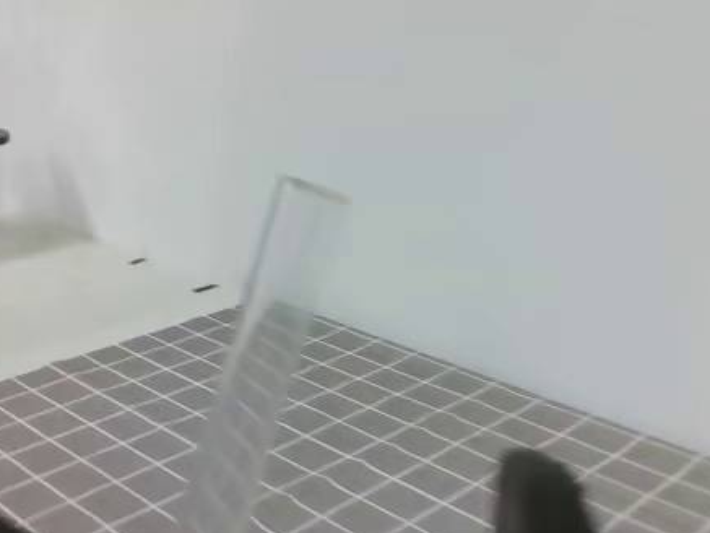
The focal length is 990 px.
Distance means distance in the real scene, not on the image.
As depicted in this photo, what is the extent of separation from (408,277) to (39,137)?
2.264 feet

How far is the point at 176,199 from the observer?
122.1 cm

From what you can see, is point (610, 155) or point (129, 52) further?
point (129, 52)

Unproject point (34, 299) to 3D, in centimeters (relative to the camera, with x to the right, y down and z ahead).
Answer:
(-37.1, 3.8, 112.6)

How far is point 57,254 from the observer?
1301mm

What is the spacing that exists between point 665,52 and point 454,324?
0.317 metres

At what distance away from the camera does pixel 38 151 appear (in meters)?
1.423

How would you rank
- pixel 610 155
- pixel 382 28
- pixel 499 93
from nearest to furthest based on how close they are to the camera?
pixel 610 155 < pixel 499 93 < pixel 382 28

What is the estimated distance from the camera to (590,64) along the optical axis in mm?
812

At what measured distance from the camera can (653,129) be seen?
2.585 ft

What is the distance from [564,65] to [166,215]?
0.589m

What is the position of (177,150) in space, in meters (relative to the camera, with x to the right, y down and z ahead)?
(-0.215, -0.142, 1.198)

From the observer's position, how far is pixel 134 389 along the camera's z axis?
88.3 centimetres

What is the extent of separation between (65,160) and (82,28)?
193 millimetres

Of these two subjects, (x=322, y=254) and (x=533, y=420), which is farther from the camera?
(x=322, y=254)

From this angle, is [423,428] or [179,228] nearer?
[423,428]

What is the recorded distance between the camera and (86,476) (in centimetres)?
72.9

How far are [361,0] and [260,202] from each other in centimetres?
26.4

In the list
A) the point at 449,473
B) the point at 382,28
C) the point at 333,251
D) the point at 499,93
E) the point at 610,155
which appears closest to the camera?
the point at 449,473

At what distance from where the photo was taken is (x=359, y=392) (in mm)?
893

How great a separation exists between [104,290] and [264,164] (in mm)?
253

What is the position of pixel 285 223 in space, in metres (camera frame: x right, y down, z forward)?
(-0.076, -0.047, 1.069)

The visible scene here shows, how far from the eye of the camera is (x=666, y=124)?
78.0cm
